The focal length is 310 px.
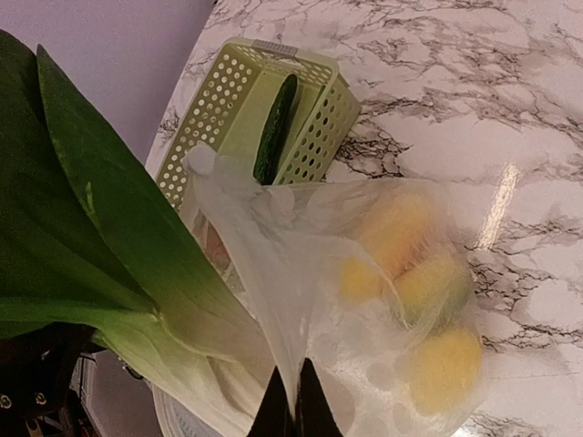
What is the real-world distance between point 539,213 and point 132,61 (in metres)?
0.756

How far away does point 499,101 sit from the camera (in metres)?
0.256

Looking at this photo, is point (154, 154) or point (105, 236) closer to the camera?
point (105, 236)

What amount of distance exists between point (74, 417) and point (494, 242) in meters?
2.139

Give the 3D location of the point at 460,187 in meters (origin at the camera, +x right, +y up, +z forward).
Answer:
(0.174, 0.029, 0.276)

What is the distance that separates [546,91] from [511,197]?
12.2 centimetres

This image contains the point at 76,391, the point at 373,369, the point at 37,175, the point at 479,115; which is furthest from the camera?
the point at 76,391

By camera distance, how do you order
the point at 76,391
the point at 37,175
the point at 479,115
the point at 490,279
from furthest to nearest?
the point at 76,391 > the point at 479,115 > the point at 490,279 > the point at 37,175

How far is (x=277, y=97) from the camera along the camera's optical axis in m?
0.392

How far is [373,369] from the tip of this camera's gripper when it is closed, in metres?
0.166

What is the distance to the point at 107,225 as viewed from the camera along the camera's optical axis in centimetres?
8.4

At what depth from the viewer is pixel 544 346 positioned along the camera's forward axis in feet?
0.666

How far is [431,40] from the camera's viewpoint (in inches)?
11.99

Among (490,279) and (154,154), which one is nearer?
(490,279)

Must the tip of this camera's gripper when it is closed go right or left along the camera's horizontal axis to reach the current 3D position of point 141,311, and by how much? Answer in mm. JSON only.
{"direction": "left", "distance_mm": 45}

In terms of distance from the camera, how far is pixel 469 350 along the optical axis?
0.205 metres

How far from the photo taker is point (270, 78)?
0.439 metres

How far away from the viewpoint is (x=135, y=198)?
93 millimetres

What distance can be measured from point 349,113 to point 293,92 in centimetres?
9.3

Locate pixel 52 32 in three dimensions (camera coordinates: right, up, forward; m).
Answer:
(-0.458, 0.363, 0.428)

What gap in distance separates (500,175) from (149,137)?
0.701 meters

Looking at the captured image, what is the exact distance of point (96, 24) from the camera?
1.598ft

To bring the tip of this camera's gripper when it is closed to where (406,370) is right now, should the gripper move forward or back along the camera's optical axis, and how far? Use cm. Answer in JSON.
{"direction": "forward", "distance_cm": 12.4}

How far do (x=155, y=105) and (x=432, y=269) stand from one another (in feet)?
2.214

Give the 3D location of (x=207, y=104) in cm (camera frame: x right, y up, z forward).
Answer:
(-11.1, 16.2, 42.7)

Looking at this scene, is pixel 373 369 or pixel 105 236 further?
pixel 373 369

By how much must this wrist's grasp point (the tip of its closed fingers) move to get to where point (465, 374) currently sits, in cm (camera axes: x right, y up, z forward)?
(14.4, -7.5, 10.6)
